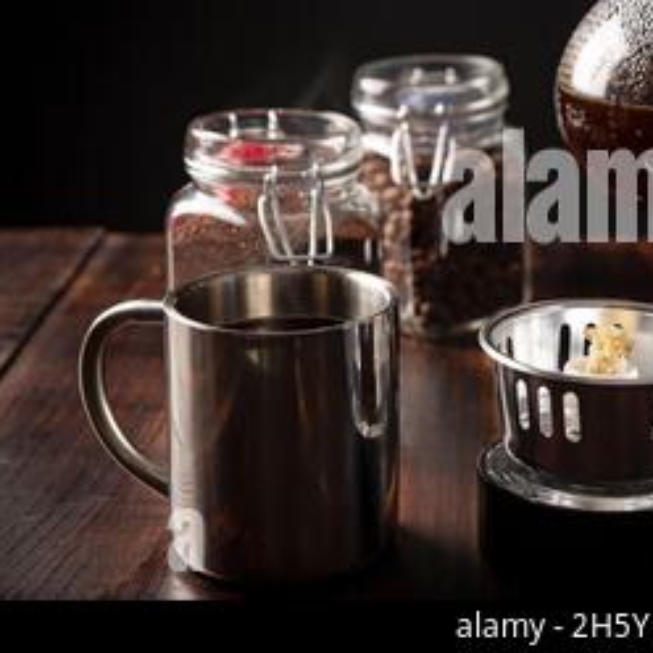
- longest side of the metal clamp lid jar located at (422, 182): 0.12 m
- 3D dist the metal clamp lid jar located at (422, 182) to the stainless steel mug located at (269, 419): 0.28 m
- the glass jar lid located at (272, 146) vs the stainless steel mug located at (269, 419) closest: the stainless steel mug
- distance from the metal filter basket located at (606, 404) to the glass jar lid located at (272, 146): 0.27 m
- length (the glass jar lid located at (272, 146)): 0.07 m
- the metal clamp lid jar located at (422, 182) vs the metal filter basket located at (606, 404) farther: the metal clamp lid jar
